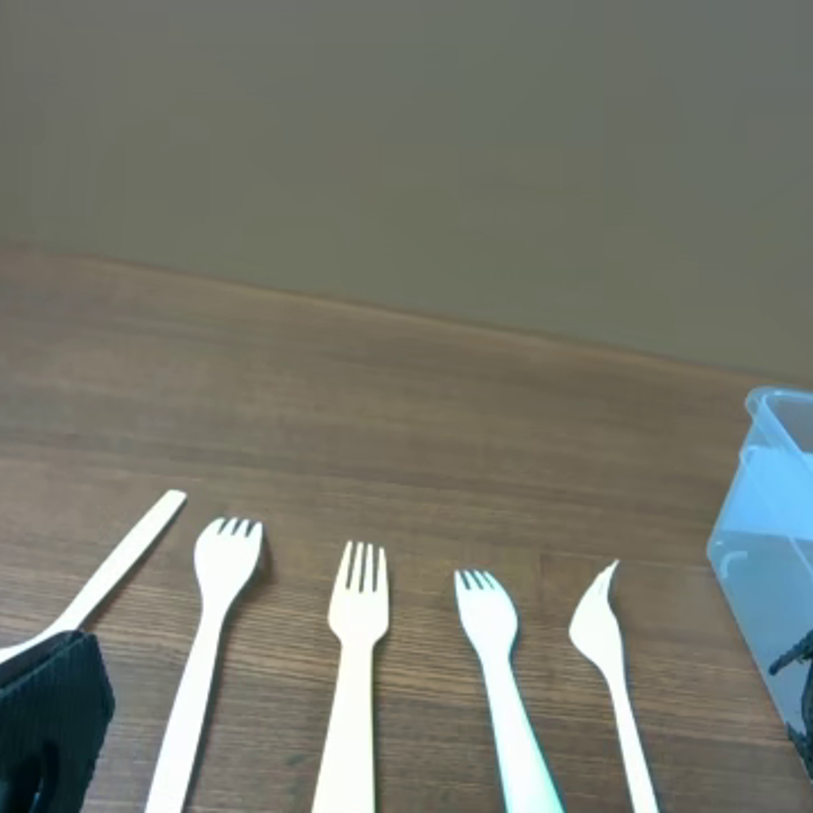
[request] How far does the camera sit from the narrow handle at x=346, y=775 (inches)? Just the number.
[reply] 10.2
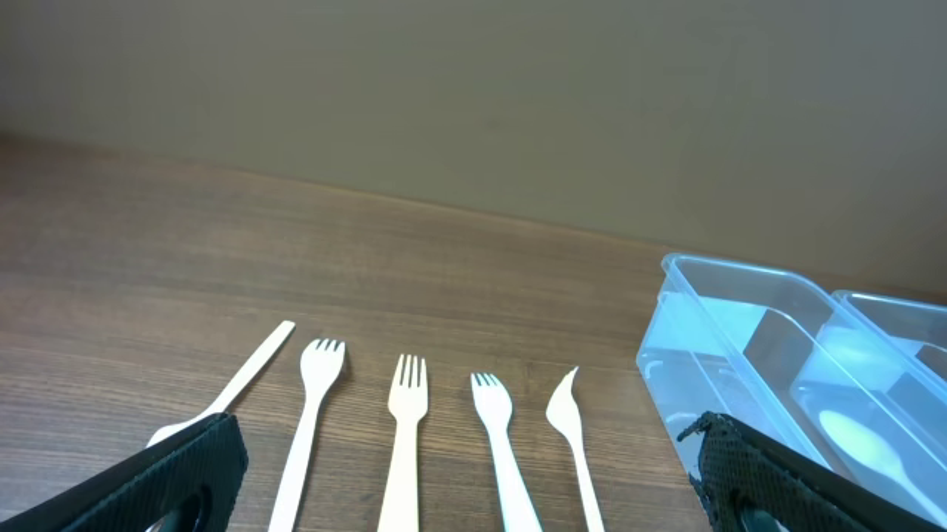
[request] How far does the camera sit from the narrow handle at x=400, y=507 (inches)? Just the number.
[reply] 10.2
